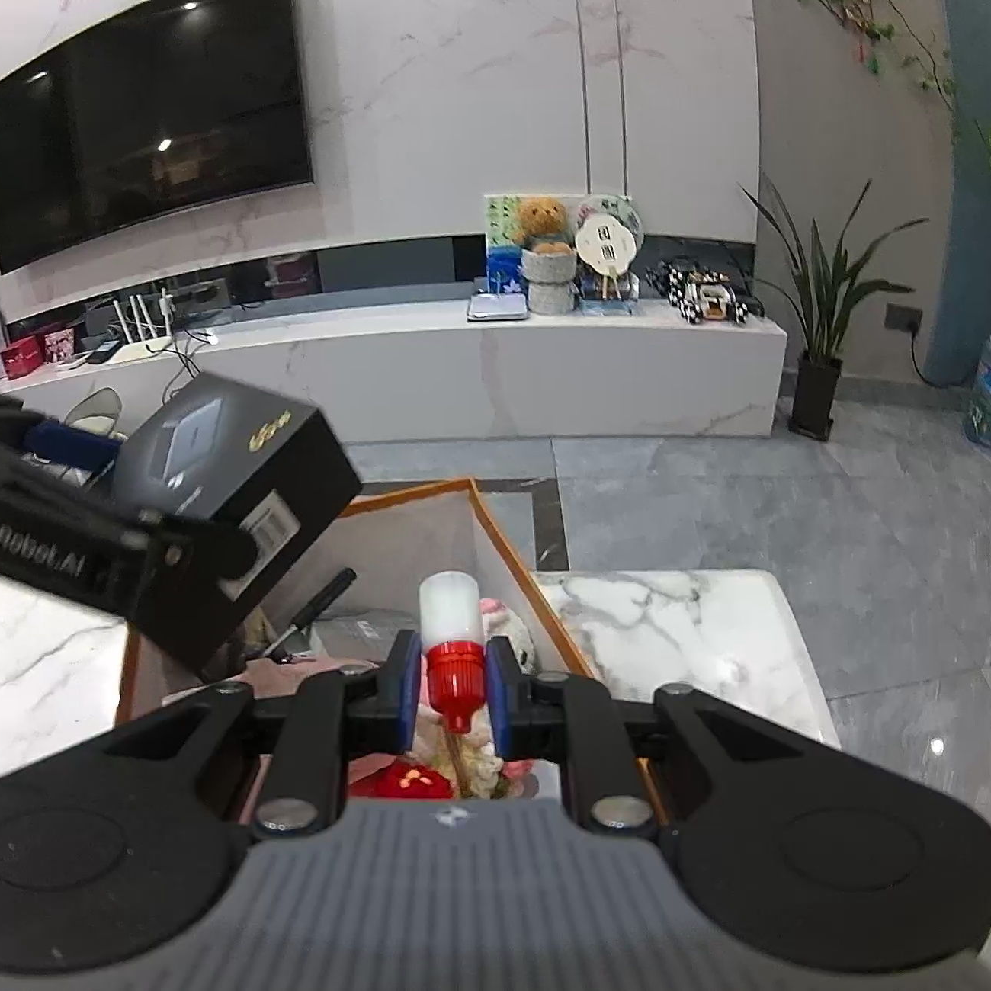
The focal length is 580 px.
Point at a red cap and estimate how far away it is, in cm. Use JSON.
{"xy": [455, 665], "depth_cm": 13.3}
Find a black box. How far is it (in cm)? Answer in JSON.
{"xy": [243, 456], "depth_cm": 19.0}
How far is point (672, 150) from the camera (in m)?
1.233
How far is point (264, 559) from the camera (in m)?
0.193
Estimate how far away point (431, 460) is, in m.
1.435
